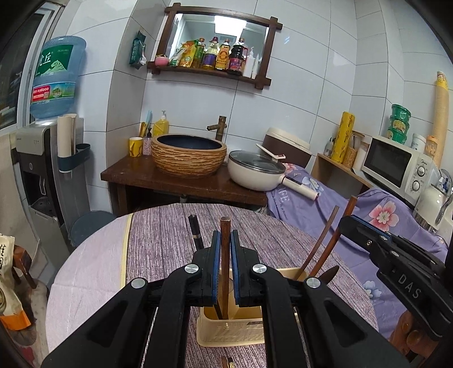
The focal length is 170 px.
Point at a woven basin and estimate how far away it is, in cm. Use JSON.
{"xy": [180, 155], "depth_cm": 68.8}
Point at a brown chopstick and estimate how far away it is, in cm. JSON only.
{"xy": [335, 209], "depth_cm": 20.5}
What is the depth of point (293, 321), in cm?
4.5
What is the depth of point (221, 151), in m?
0.780
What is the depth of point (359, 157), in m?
0.842
